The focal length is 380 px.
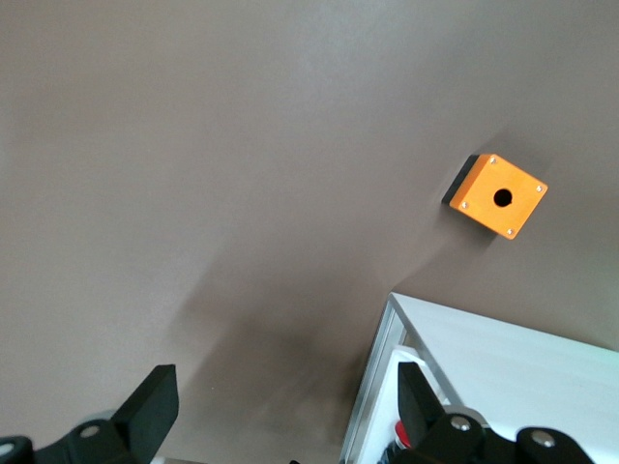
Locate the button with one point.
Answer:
[401,431]

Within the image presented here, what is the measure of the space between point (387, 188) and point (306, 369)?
0.28 m

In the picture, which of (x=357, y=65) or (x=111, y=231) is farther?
(x=111, y=231)

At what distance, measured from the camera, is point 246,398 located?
0.56 m

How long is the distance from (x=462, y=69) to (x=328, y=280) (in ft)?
1.04

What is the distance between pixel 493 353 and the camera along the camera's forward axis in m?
0.38

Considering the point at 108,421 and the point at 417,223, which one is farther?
the point at 417,223

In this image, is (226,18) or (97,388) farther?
(97,388)

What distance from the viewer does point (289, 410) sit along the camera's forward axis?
559mm

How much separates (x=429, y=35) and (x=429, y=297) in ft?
1.10

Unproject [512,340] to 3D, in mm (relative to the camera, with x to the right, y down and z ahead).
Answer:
(235, 126, 435)

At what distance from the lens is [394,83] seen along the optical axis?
45.8 centimetres

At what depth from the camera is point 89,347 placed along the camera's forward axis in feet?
1.78

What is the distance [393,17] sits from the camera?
443 mm

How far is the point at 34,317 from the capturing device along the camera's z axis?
53.4 cm

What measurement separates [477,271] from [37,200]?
0.60m

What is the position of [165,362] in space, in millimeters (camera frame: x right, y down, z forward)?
(-214, 188, 545)

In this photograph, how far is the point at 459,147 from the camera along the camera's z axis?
1.550ft
